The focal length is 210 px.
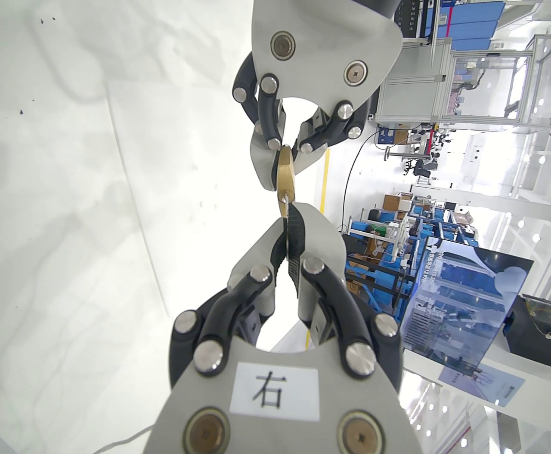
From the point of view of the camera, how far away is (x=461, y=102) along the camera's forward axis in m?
2.29

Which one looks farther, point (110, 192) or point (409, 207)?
point (409, 207)

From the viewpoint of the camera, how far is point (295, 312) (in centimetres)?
60.8

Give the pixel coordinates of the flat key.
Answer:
[285, 215]

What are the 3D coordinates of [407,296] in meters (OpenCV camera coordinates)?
(1.437, 0.879, 2.234)

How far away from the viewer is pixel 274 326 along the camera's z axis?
1.731ft

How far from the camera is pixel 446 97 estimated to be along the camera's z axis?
2244 mm

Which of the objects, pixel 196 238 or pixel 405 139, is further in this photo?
pixel 405 139

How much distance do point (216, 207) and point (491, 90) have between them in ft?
11.16

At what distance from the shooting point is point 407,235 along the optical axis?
303.8 cm

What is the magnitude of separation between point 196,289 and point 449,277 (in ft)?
7.72

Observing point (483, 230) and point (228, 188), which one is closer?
point (228, 188)

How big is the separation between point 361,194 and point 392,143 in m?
1.00

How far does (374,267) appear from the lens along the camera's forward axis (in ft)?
7.82

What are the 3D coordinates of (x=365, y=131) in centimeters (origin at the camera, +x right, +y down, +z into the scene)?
(122.2, -121.7, 284.1)

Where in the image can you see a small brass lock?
(285, 174)

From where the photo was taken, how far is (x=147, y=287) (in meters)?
0.25

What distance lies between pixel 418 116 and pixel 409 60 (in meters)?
0.67

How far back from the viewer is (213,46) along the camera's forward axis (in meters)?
0.24
